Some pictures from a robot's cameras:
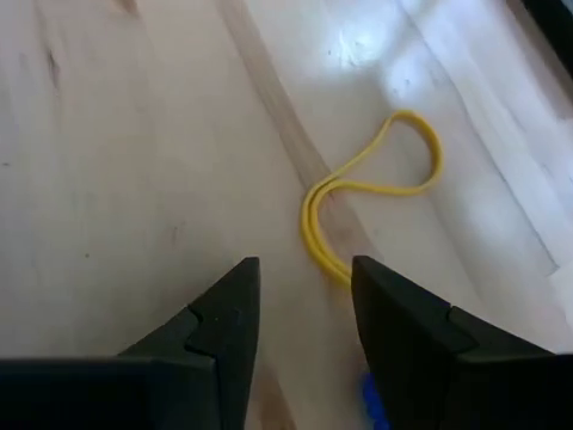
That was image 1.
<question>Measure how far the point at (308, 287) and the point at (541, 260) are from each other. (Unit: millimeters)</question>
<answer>125</answer>
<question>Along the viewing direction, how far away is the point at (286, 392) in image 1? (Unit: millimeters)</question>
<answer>111</answer>
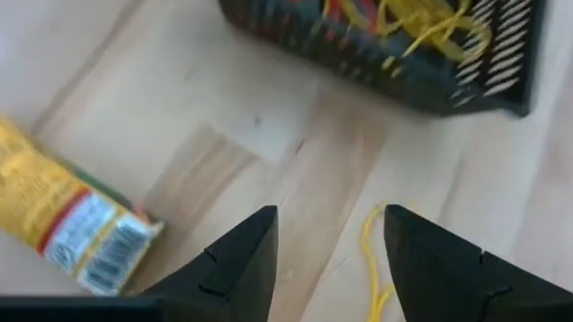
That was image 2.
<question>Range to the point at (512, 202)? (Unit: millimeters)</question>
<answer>202</answer>
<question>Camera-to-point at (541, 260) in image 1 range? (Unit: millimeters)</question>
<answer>183</answer>
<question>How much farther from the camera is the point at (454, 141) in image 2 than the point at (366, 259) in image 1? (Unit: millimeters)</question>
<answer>99</answer>
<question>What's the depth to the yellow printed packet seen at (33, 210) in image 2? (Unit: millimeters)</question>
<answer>136</answer>
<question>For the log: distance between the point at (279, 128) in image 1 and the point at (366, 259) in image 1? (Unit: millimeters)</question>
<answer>64</answer>
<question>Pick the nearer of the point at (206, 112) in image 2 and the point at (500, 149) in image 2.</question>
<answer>point at (206, 112) in image 2</answer>
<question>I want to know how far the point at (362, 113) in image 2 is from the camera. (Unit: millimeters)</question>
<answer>195</answer>
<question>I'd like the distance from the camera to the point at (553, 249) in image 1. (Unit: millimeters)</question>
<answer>189</answer>
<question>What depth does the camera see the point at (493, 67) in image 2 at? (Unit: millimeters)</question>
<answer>178</answer>
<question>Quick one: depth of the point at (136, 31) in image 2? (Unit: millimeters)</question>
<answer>180</answer>
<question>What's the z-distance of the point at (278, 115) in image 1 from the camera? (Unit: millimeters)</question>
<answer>147</answer>
